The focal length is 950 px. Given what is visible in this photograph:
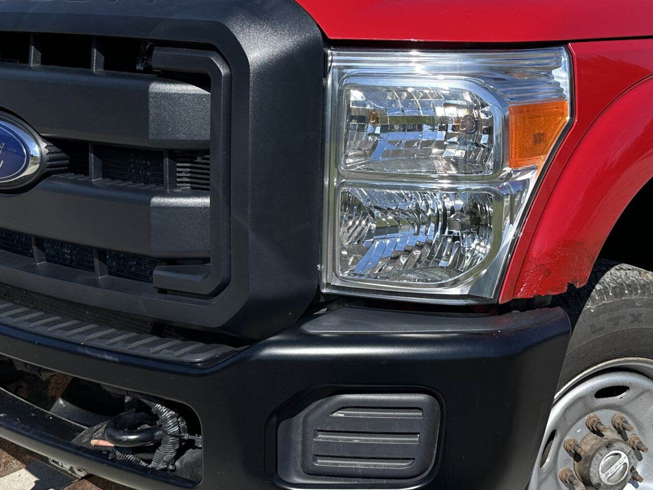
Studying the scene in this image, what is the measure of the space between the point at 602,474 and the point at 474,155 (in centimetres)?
85

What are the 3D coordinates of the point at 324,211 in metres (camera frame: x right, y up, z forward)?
(0.00, 0.06, 1.69)

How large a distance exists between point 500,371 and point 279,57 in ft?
2.16

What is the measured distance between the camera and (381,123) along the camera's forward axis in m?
1.66

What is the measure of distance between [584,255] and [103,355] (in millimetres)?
919

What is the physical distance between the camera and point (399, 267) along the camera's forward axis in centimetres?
169

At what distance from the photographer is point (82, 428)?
6.54ft

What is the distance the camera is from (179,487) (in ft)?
5.84

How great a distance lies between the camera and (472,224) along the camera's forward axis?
1662mm

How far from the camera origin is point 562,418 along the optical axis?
2.03 m

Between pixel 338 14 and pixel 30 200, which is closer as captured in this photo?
pixel 338 14

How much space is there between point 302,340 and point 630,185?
0.74 m

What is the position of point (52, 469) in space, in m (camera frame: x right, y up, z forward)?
(-0.71, -0.58, 2.57)

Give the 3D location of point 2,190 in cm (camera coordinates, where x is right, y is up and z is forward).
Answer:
(-67, 12, 204)

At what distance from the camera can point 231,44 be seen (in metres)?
1.62

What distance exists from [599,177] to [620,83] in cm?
21

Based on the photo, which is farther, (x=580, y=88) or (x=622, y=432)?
(x=622, y=432)

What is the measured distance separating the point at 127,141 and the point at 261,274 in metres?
0.37

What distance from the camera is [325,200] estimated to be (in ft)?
5.55

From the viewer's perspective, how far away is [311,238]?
1691mm

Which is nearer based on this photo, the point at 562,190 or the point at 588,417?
the point at 562,190
